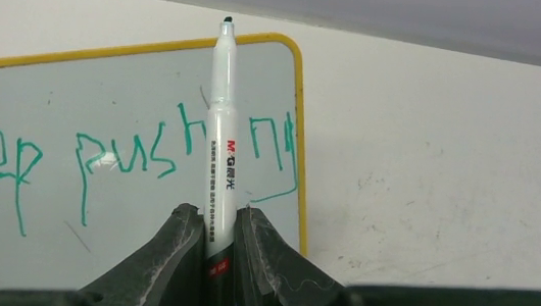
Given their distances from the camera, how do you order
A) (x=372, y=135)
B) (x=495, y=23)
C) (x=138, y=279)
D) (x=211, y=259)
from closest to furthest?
(x=138, y=279) → (x=211, y=259) → (x=372, y=135) → (x=495, y=23)

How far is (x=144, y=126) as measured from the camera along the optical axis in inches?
12.26

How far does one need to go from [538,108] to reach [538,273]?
215 millimetres

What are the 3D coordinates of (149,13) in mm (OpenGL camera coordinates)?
(-176, 203, -632)

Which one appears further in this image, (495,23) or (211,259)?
(495,23)

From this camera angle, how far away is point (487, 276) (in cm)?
41.0

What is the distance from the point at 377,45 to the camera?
601 millimetres

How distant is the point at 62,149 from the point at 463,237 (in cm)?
36.4

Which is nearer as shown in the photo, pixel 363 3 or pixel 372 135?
pixel 372 135

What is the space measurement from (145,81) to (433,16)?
46.8 cm

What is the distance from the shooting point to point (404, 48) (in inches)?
23.62

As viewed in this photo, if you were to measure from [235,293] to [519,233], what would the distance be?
0.399 m

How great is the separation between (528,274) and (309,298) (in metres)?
0.416

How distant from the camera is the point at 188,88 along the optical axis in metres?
0.305

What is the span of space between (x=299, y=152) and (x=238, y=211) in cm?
20.1

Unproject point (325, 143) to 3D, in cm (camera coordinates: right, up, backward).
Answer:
(5.9, 1.0, -49.7)

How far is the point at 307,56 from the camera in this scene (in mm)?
584

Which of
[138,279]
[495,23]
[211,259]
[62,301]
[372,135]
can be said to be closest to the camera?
[62,301]

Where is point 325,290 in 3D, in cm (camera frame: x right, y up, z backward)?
(0.9, -2.3, -7.6)

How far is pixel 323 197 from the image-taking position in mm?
454

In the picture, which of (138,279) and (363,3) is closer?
(138,279)

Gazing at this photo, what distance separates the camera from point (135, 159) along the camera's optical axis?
319 millimetres

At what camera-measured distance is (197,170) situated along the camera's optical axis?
0.328 meters
